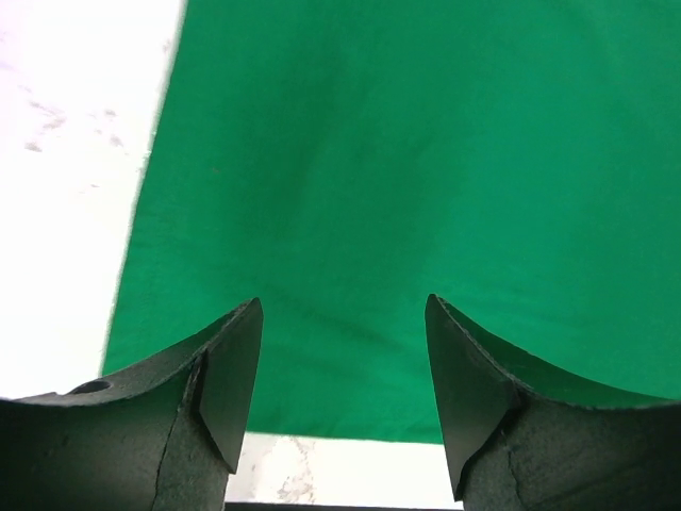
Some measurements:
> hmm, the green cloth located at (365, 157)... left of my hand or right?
right
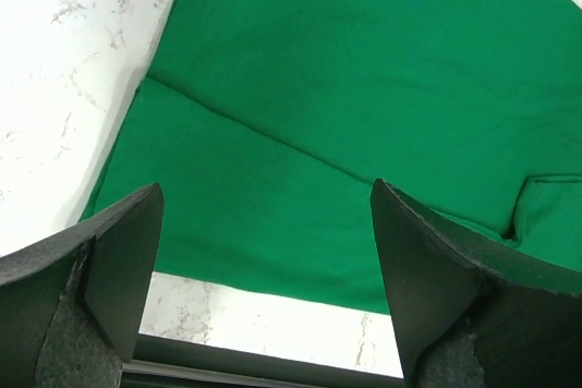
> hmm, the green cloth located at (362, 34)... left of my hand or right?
right
